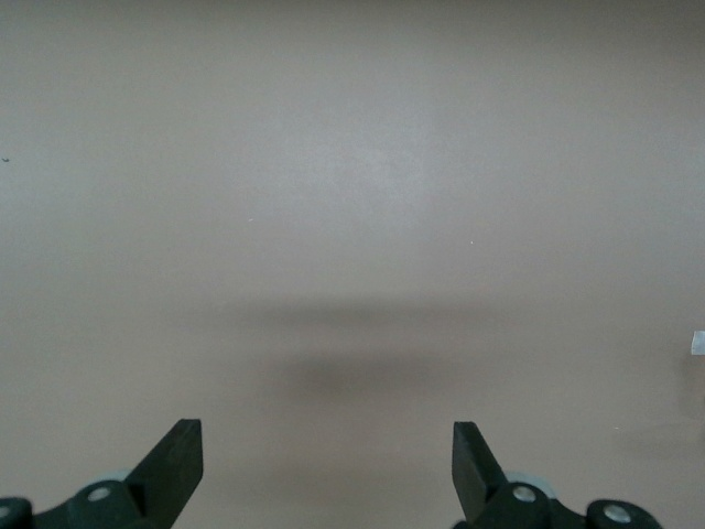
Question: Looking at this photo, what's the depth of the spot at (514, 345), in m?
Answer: 0.537

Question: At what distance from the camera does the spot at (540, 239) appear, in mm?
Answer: 521

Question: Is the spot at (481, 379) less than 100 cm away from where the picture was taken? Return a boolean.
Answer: True

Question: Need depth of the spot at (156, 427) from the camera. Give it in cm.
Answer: 56.0

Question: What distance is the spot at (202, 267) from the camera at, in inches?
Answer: 21.0

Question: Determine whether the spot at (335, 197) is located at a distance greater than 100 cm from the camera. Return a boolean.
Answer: False

